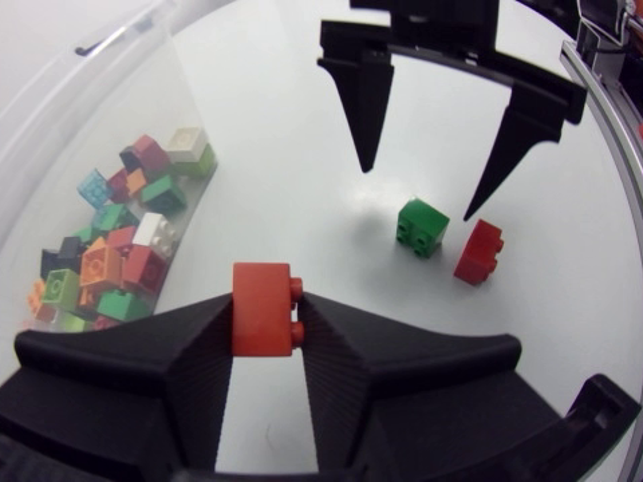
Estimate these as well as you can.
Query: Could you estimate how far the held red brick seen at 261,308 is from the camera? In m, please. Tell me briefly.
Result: I'd estimate 0.103 metres.
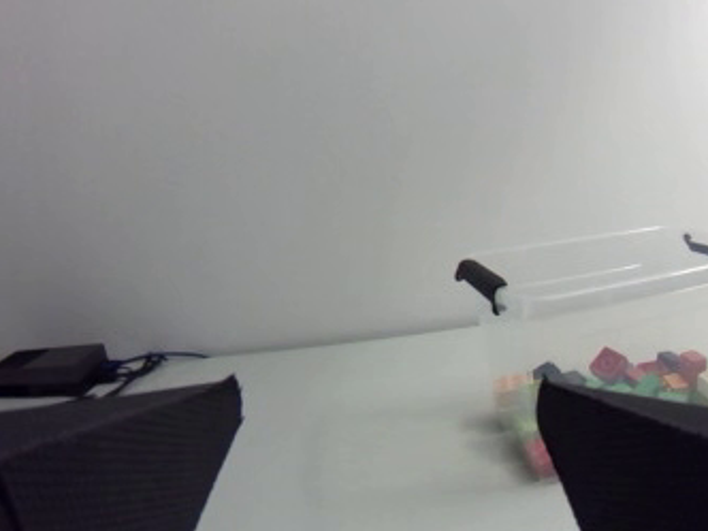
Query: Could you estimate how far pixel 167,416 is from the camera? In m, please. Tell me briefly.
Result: I'd estimate 0.080 metres.
